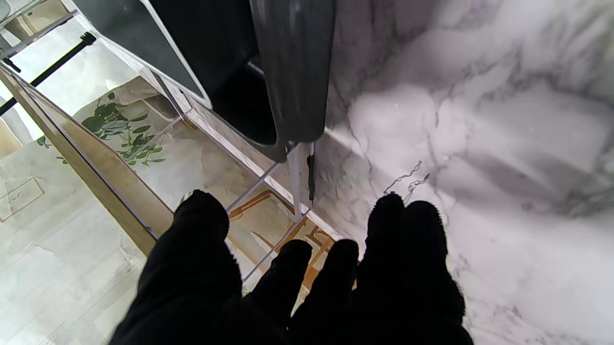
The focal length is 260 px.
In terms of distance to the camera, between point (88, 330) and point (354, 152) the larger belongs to point (88, 330).
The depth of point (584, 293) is 16.4 cm.
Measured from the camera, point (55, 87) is 97.5 cm away.
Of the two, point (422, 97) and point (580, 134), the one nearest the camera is point (580, 134).
